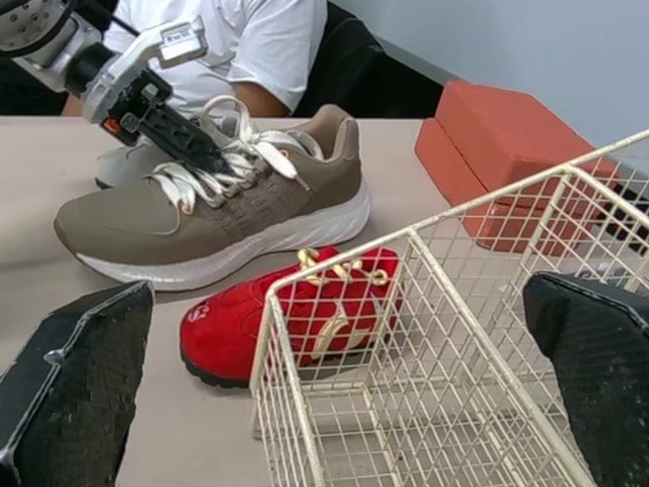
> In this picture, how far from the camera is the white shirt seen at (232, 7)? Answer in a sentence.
The camera sees the white shirt seen at (232, 7) at a depth of 33.1 inches.
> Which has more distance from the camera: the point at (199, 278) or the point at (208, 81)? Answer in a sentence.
Between the point at (208, 81) and the point at (199, 278), the greater distance from the camera belongs to the point at (208, 81).
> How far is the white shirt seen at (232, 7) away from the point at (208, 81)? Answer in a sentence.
The distance separating the white shirt seen at (232, 7) and the point at (208, 81) is roughly 4.9 inches.
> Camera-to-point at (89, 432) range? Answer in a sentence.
The camera is separated from the point at (89, 432) by 2.8 inches.
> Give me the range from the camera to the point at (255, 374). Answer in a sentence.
The image puts the point at (255, 374) at a depth of 10.7 inches.
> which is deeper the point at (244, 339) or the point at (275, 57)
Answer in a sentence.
Of the point at (244, 339) and the point at (275, 57), the more distant from the viewpoint is the point at (275, 57).
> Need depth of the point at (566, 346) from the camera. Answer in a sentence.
The distance between the camera and the point at (566, 346) comes out to 3.6 inches.
